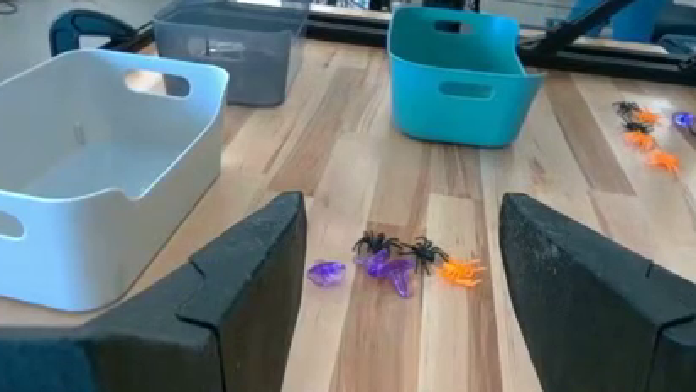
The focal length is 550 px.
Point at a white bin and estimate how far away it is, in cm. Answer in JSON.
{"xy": [44, 181], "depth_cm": 40.6}
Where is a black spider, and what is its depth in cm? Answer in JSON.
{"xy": [424, 250], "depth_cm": 37.2}
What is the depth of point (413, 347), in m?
0.301
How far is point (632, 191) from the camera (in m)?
0.468
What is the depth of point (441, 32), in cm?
65.8
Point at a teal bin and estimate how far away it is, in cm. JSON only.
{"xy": [465, 88], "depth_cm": 48.5}
